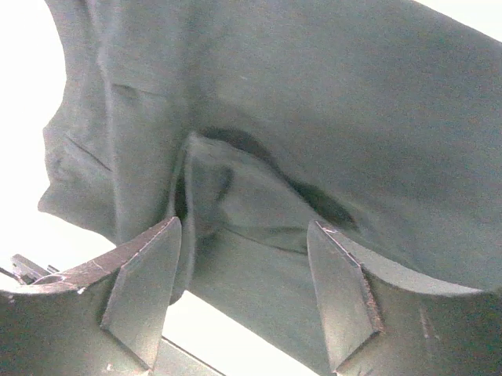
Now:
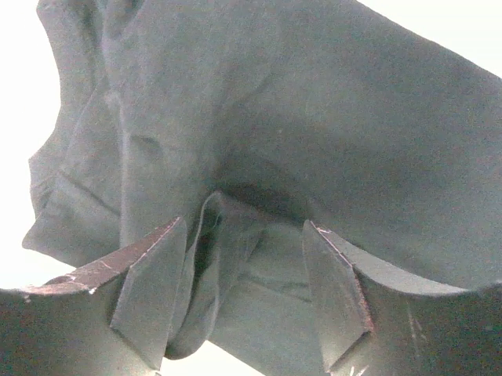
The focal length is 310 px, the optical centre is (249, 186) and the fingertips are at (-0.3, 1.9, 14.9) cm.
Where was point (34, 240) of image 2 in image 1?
[47, 204]
